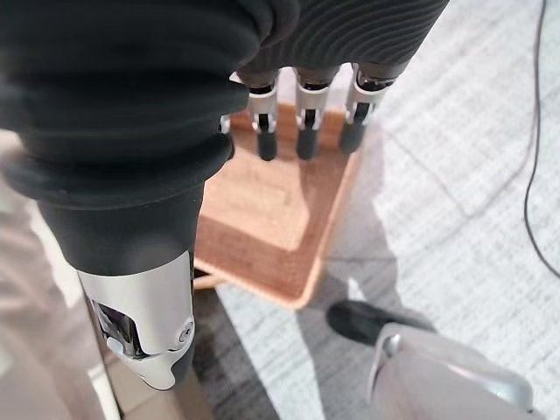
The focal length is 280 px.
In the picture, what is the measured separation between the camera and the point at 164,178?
0.064m

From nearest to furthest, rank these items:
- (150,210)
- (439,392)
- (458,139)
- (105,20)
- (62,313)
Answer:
(105,20), (150,210), (439,392), (62,313), (458,139)

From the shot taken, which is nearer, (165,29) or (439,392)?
(165,29)

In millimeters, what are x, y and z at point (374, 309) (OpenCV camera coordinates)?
(195, 155, 500)

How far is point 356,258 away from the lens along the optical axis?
524 millimetres

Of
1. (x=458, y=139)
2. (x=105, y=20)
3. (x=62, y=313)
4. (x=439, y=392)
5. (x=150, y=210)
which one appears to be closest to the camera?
(x=105, y=20)

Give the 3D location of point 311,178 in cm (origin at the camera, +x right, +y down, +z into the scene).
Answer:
(7.8, -7.7, 47.7)

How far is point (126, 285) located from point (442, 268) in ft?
1.767

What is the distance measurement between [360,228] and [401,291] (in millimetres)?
132

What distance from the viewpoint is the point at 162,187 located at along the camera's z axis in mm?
65

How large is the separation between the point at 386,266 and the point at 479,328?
0.555 feet

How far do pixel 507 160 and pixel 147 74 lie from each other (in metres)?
0.639

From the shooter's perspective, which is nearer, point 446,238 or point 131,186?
point 131,186

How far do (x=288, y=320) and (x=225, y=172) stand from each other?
307 millimetres

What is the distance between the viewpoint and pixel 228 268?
46.7cm

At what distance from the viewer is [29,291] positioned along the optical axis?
1.223ft

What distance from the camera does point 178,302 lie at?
0.090 meters

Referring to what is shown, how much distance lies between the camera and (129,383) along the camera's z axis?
378 mm

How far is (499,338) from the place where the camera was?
44.7 cm

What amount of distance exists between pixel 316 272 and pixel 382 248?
0.240m

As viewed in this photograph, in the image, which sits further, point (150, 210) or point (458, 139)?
point (458, 139)

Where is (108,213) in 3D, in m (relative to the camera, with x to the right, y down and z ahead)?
(-0.038, -0.002, 0.066)

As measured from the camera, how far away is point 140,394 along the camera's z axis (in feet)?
1.223
